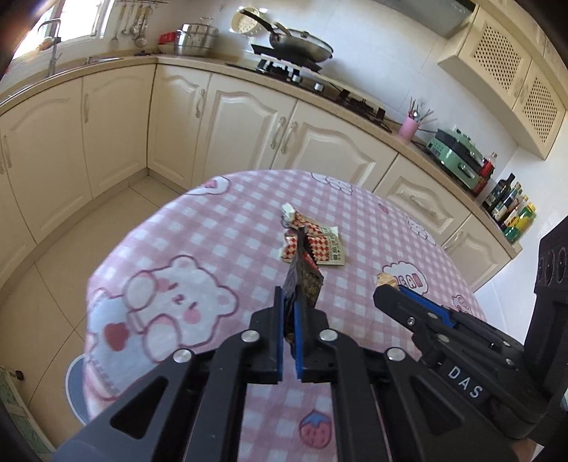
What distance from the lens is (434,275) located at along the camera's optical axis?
11.53 inches

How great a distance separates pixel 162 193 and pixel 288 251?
4.117ft

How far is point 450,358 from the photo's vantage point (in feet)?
0.205

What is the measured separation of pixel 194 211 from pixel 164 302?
0.103m

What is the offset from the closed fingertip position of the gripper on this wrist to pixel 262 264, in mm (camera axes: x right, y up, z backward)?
(-21, 10, -67)

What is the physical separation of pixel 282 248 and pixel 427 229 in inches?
32.28

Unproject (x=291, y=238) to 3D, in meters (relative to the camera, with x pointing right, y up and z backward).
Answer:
(0.006, -0.001, -0.215)

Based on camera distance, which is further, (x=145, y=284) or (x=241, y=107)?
(x=241, y=107)

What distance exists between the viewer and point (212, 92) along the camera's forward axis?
756mm

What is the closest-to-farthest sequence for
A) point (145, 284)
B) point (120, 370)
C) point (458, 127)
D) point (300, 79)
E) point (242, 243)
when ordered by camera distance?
point (120, 370), point (145, 284), point (242, 243), point (300, 79), point (458, 127)

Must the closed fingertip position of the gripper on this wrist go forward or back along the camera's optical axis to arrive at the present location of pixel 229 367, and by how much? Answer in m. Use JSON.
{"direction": "back", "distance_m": 0.068}

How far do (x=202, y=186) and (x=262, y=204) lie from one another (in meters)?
0.076

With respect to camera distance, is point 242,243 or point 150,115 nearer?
point 242,243

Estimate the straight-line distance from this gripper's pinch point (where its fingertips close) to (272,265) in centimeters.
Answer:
7.2

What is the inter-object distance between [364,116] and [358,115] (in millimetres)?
104

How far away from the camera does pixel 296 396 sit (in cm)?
12.5

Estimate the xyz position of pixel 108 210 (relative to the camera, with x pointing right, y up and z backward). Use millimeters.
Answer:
(-1004, 153, -927)

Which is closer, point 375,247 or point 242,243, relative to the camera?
point 242,243

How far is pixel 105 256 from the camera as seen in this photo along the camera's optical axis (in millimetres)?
774

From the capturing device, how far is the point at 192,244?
18.3 centimetres

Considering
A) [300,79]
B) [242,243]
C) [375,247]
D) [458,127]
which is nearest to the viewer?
[242,243]

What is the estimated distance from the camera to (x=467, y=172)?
657 millimetres

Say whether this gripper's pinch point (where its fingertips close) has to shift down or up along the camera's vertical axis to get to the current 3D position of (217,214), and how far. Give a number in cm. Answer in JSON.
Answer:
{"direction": "up", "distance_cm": 5.9}

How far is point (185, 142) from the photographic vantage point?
37.75 inches

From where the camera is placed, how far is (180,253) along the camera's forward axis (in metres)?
0.173

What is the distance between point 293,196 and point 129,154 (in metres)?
1.206

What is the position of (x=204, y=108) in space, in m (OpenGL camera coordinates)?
(-0.369, 0.583, -0.813)
